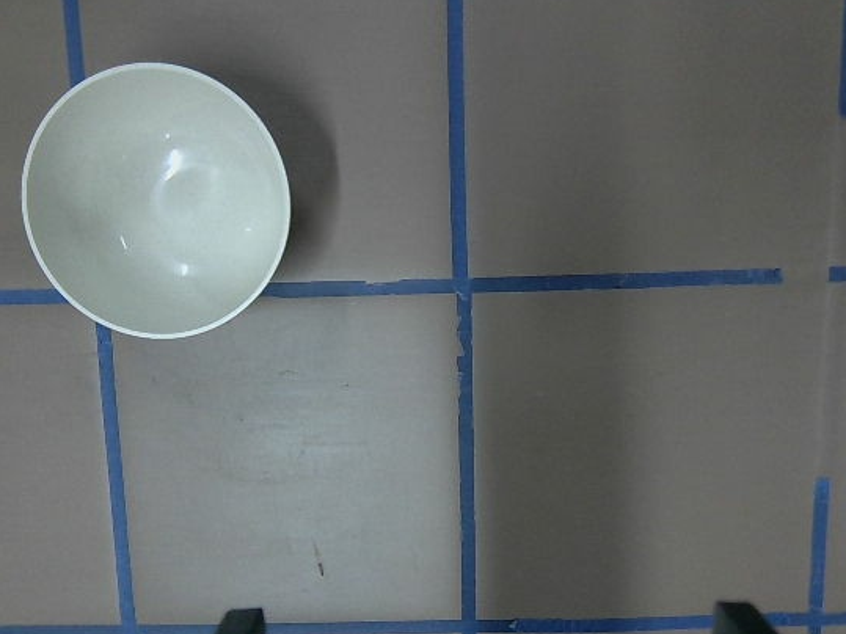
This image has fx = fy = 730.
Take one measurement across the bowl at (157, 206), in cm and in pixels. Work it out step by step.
Real size ~ 15.1 cm
Edges: (156, 63), (156, 338)
Size in the image = 338 - 63 = 275 px
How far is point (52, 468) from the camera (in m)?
0.500
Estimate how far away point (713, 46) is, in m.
0.450
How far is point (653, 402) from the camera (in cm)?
48.5
